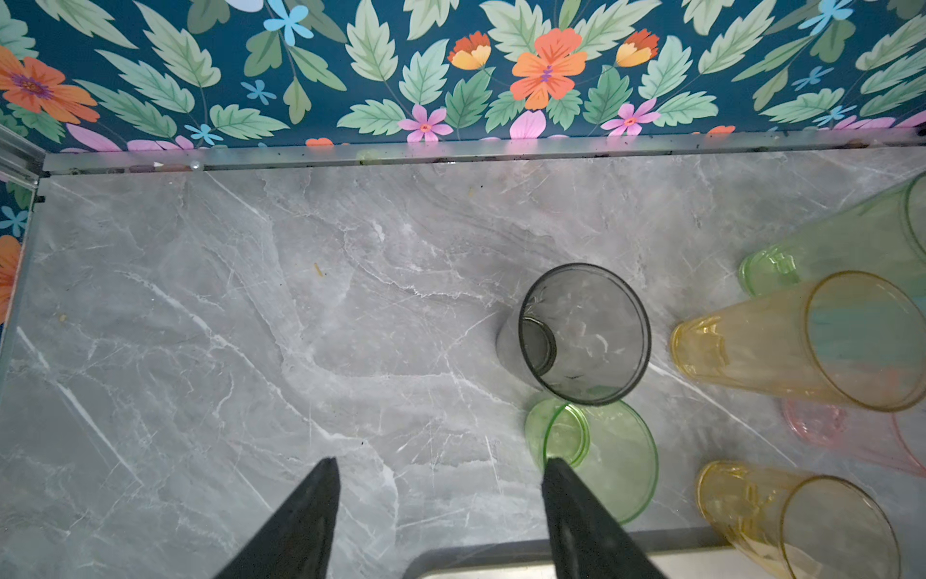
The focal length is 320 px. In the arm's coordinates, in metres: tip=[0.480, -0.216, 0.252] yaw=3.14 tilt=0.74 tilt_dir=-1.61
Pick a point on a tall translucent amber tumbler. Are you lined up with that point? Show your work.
Tall translucent amber tumbler: pixel (779, 515)
Where the gripper would land if lowered vertically: (434, 417)
Error right in the image ≈ 0.245 m
Error up in the image ≈ -0.058 m
Image right, in the arm's axes = (cos(yaw), sin(yaw)) = (cos(3.14), sin(3.14)) = (-1.000, 0.002)
Image up, in the arm's axes = (-sin(yaw), cos(yaw)) = (-0.002, -1.000)
Move = error right * image right + error up * image up = 0.245 * (-1.000, 0.002) + (-0.058) * (-0.002, -1.000) = (-0.245, 0.058) m
Target = tip + move = (0.480, -0.216) + (-0.245, 0.058) = (0.235, -0.158) m
Distance to move = sqrt((-0.245)^2 + 0.058^2) = 0.252 m
Lined up (within 0.02 m)? 0.252 >= 0.02, so no
